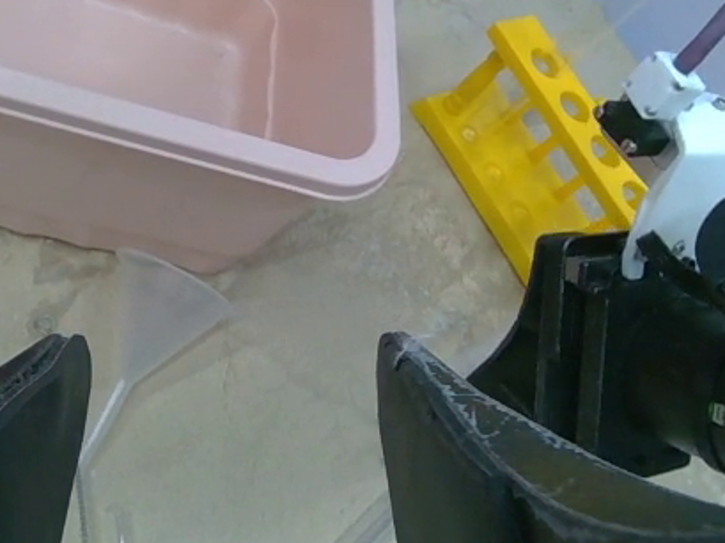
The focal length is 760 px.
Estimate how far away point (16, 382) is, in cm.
11.1
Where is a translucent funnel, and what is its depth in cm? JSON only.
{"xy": [172, 307], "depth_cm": 39.0}
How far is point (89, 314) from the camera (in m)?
0.372
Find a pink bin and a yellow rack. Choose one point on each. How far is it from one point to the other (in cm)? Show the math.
Pink bin: at (11, 9), depth ≈ 42.9 cm
Yellow rack: at (548, 180), depth ≈ 52.8 cm
Offset across the image ≈ 35.1 cm
Depth offset = 52.8 - 42.9 = 9.9 cm
Total distance = sqrt(offset across the image^2 + depth offset^2) = sqrt(35.1^2 + 9.9^2) = 36.5 cm
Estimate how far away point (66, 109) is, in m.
0.250
